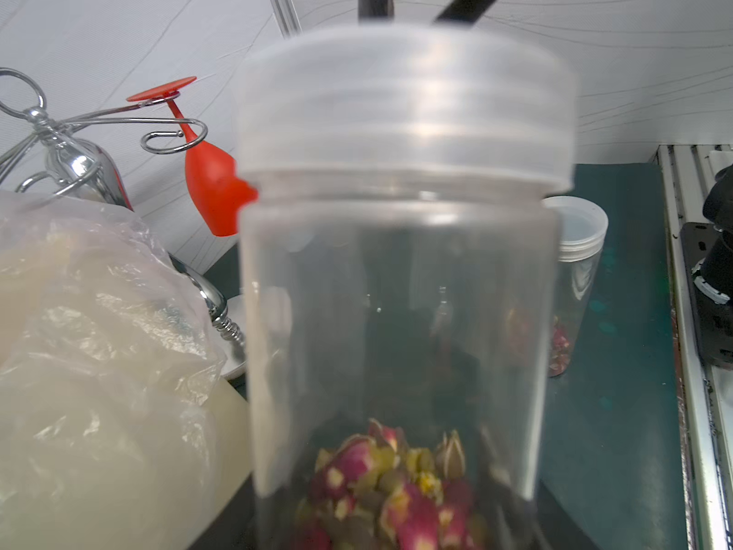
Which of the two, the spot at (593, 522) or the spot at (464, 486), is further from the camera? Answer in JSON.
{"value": "spot at (593, 522)"}
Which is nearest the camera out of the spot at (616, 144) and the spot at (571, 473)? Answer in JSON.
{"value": "spot at (571, 473)"}
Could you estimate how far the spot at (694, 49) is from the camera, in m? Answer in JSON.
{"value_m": 0.406}
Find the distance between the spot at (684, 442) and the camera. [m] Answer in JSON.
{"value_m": 0.252}
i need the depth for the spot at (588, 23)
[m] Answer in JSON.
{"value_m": 0.443}
